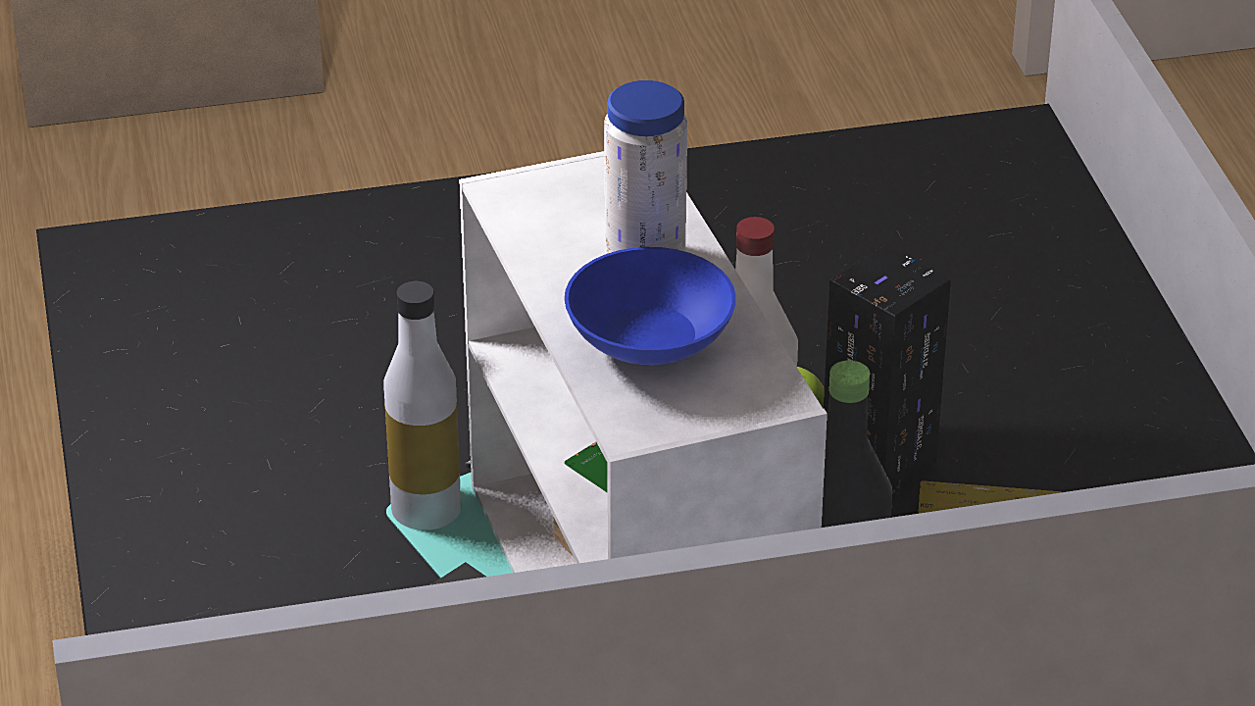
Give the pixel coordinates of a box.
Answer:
(897,351)

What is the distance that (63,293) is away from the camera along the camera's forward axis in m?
2.930

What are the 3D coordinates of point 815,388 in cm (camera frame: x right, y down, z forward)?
(16.4, 3.1, 272.7)

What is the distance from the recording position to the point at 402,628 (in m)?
1.841

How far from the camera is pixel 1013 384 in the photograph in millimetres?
2822

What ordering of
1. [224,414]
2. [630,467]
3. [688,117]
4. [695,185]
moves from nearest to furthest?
1. [630,467]
2. [224,414]
3. [695,185]
4. [688,117]

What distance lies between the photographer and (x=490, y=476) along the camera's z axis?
269.8 cm

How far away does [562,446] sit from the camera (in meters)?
2.493

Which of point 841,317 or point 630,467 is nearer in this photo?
point 630,467

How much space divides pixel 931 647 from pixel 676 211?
530 millimetres

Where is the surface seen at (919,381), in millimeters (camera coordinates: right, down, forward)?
(247, 24, 2648)

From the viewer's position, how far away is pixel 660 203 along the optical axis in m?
2.349

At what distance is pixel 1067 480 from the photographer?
2.717 meters

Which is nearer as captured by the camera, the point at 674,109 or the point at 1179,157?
the point at 674,109

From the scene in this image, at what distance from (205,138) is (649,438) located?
81.45 inches

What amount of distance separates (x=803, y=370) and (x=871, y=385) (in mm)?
119

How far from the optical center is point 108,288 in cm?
293.6

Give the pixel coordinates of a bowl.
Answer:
(650,304)

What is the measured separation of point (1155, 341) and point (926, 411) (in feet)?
1.002
